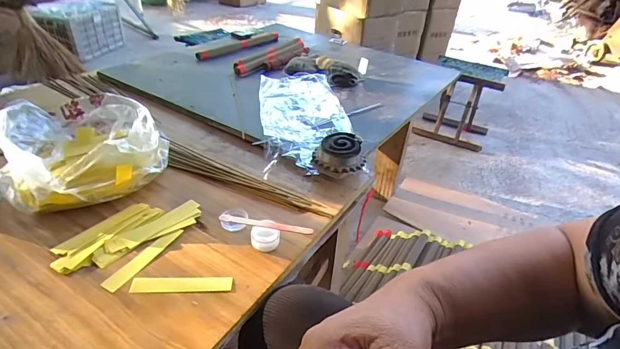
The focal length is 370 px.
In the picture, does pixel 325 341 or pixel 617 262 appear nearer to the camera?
pixel 325 341

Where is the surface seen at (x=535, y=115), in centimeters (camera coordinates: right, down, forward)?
(115.2, -30.0, 188.4)

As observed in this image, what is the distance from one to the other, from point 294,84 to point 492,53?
2145 mm

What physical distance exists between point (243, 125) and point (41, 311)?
0.435 metres

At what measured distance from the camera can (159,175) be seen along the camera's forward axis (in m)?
0.589

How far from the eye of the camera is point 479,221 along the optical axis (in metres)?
1.172

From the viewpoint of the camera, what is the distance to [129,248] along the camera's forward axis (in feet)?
1.514

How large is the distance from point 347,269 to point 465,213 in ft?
1.532

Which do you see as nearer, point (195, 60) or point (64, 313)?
point (64, 313)

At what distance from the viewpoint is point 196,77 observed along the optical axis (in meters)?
0.926

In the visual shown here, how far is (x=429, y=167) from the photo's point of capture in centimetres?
145.4

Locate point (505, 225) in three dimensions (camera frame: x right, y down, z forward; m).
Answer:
(0.613, 0.161, 1.159)

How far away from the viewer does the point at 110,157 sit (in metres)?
0.510

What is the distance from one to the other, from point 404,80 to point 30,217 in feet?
2.765

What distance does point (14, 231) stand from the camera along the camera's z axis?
0.476m

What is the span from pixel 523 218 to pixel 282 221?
1.011 m

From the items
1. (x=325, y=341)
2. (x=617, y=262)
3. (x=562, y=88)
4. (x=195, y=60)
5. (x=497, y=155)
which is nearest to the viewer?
(x=325, y=341)

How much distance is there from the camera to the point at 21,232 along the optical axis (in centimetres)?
47.5

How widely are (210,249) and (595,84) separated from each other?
8.993 feet

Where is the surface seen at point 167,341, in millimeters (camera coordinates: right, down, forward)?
(-142, 167, 369)

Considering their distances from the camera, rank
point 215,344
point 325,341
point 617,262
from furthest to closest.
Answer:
point 215,344 → point 617,262 → point 325,341

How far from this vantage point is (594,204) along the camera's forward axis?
1.300 m

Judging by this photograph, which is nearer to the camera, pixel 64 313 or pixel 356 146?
pixel 64 313
